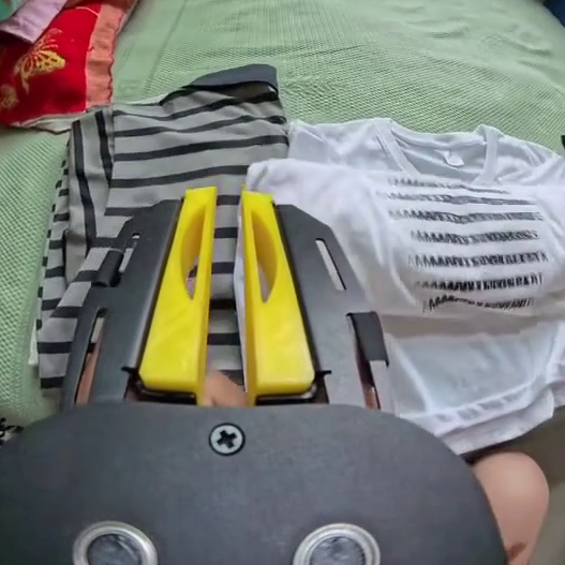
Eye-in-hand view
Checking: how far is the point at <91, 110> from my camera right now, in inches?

approx. 12 inches

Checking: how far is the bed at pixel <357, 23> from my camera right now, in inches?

approx. 18 inches

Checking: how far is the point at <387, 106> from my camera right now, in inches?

approx. 15 inches

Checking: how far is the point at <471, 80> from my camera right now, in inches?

approx. 17 inches

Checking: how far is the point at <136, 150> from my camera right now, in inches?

approx. 12 inches

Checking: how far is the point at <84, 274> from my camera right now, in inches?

approx. 10 inches

